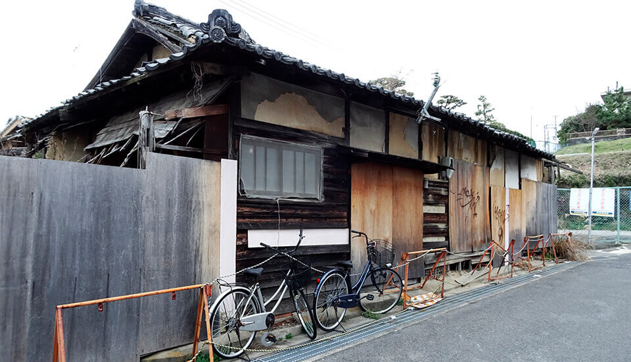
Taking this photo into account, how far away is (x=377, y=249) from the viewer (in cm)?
823

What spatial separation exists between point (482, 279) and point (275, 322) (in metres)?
7.33

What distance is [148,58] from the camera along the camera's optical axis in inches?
404

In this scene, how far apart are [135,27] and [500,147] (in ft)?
39.4

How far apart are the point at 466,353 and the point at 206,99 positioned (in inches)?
210

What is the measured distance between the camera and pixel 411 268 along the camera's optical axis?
910 cm

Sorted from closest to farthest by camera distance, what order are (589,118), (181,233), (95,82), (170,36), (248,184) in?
(181,233) < (248,184) < (170,36) < (95,82) < (589,118)

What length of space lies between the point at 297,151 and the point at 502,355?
448 centimetres

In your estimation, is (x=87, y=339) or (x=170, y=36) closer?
(x=87, y=339)

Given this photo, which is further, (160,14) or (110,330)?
(160,14)

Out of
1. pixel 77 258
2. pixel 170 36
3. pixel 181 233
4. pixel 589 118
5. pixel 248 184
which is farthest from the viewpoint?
pixel 589 118

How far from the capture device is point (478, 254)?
1182 cm

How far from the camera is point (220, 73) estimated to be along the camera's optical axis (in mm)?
5512

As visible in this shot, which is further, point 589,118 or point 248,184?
point 589,118

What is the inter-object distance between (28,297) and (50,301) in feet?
0.67

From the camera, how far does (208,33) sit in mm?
4625

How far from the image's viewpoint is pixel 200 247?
5.36m

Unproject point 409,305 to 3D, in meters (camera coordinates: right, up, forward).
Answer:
(2.00, -2.64, 8.09)

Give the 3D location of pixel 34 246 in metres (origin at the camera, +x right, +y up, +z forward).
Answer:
(-2.92, -0.68, 3.97)

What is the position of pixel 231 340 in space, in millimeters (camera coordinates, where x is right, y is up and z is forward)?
(-1213, -2308, 5520)

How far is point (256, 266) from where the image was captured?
590cm

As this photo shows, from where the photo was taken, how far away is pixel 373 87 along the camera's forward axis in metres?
7.01

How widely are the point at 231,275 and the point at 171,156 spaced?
1919 millimetres
